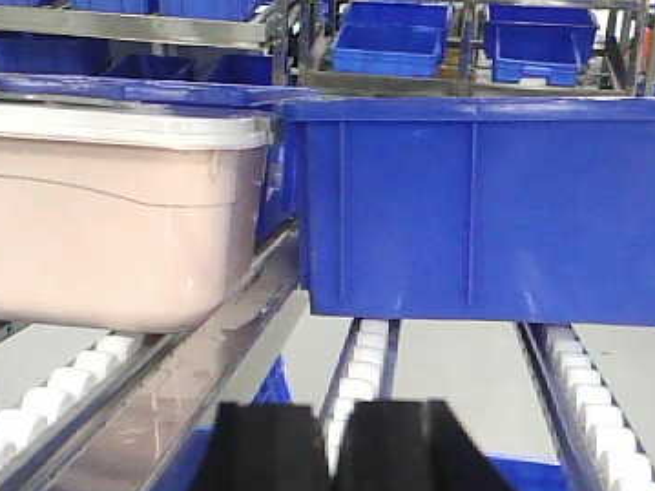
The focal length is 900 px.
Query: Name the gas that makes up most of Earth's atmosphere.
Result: Nitrogen
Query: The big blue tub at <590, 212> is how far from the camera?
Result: 672 mm
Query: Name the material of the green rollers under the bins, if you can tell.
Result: The rollers are white, not green; they look like plastic.
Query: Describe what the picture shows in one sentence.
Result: A dark gripper faces a pale pinkish bin with a white lid and a large blue bin on a rack with white rollers, with more blue bins on shelves behind.
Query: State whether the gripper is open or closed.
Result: Closed, or nearly so.
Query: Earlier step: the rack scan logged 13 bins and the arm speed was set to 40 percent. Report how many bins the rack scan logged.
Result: 13 bins
